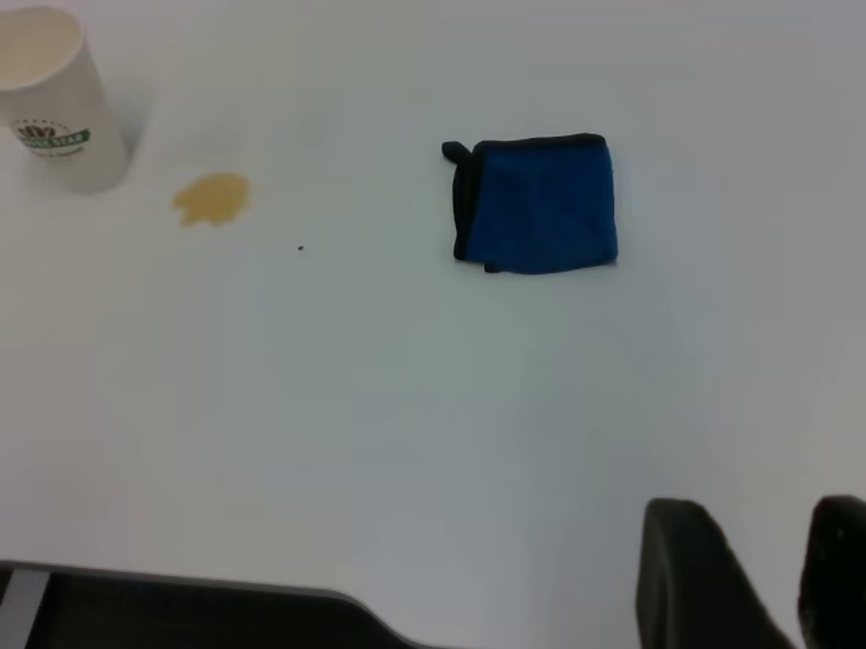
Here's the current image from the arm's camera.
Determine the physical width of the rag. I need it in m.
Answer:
0.113 m.
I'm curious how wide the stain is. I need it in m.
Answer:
0.058 m.
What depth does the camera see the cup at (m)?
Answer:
0.544 m.
